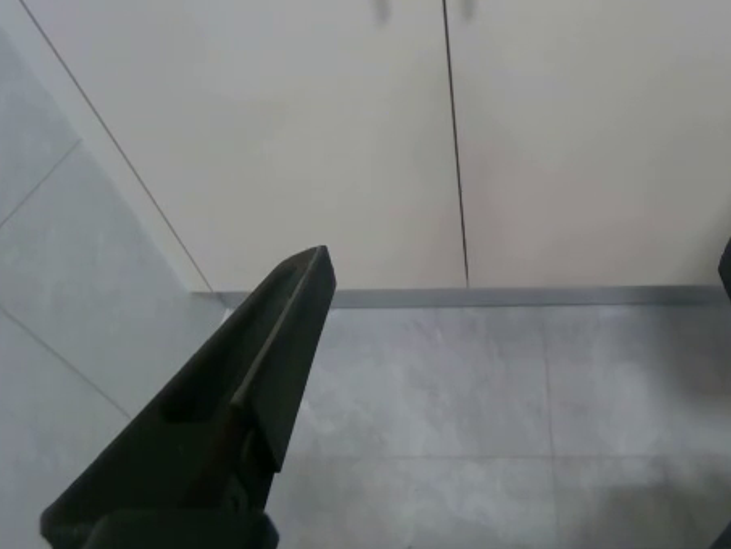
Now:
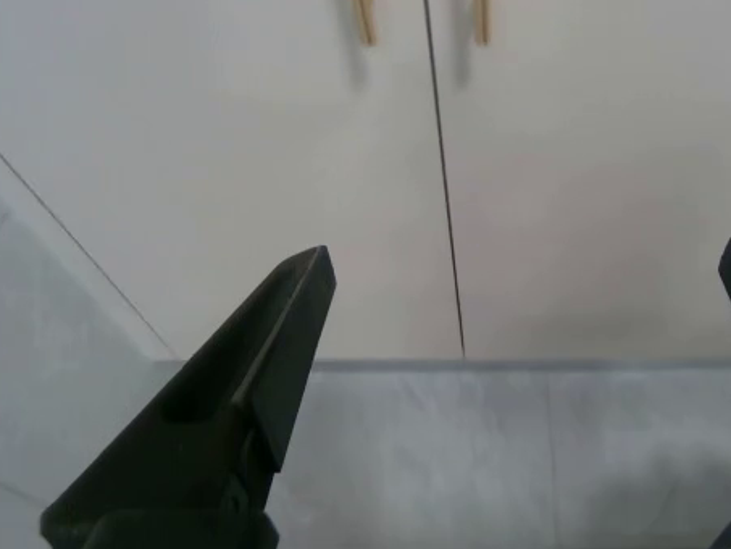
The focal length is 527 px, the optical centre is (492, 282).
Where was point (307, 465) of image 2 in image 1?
[327, 389]
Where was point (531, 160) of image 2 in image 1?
[525, 90]
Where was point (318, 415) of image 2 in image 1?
[336, 348]
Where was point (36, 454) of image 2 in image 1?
[98, 356]
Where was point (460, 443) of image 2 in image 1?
[464, 369]
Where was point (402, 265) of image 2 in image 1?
[415, 192]
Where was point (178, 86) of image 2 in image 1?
[235, 23]
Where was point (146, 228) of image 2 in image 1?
[195, 157]
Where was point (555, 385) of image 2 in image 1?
[550, 321]
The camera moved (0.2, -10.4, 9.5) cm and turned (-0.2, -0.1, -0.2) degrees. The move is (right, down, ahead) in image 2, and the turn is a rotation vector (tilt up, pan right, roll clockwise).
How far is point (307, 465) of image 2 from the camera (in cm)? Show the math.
Same point in image 1: (327, 389)
Lens distortion: small
With the camera's turn undone = (327, 389) rotated by (0.2, 0.1, 0.2) degrees = (328, 386)
Disparity in y = 386 - 465 = -79 px
Pixels from centre = 386 - 282 = 104 px
Depth = (focal length · move down - pixels from centre · move ahead) / disparity = (527 · (-10.4) - 104 · 9.5) / (-79) = (-5480.8 - 988) / (-79) = -6468.8 / (-79) = 81.9 cm
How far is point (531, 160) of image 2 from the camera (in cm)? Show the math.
Same point in image 1: (525, 90)
Lens distortion: small
With the camera's turn undone = (525, 90) rotated by (0.2, 0.1, 0.2) degrees = (527, 88)
Disparity in y = 88 - 160 = -72 px
Pixels from centre = 88 - 282 = -194 px
Depth = (focal length · move down - pixels from centre · move ahead) / disparity = (527 · (-10.4) - (-194) · 9.5) / (-72) = (-5480.8 - (-1843)) / (-72) = -3637.8 / (-72) = 50.5 cm
